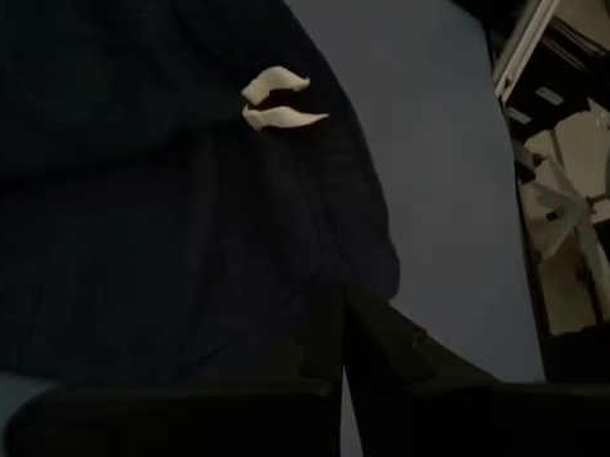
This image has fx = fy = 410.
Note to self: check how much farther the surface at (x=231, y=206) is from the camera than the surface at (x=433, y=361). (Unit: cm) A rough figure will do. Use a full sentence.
Seen from the camera, the surface at (x=231, y=206) lies further off than the surface at (x=433, y=361) by about 14 cm.
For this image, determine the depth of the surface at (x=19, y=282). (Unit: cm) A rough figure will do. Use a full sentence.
The scene depth at the surface at (x=19, y=282) is 15 cm.
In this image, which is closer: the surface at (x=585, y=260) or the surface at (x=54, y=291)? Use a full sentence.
Depth-wise, of the surface at (x=585, y=260) and the surface at (x=54, y=291), the nearer is the surface at (x=54, y=291).
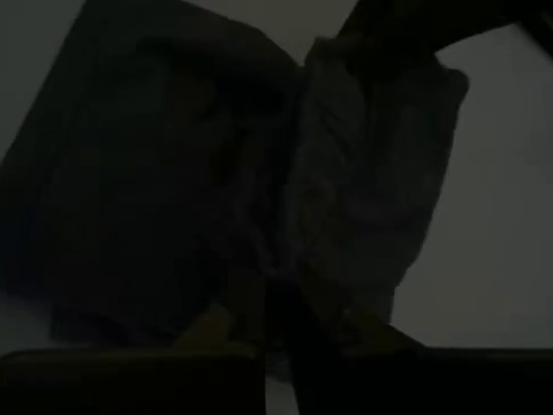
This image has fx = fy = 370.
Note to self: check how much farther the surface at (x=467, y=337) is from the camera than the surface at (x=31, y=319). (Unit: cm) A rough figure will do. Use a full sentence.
Seen from the camera, the surface at (x=467, y=337) lies further off than the surface at (x=31, y=319) by about 12 cm.
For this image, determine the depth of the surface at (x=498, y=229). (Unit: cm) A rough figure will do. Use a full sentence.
The scene depth at the surface at (x=498, y=229) is 32 cm.
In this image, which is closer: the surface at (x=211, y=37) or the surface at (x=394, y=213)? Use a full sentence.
Depth-wise, of the surface at (x=211, y=37) and the surface at (x=394, y=213), the nearer is the surface at (x=394, y=213).
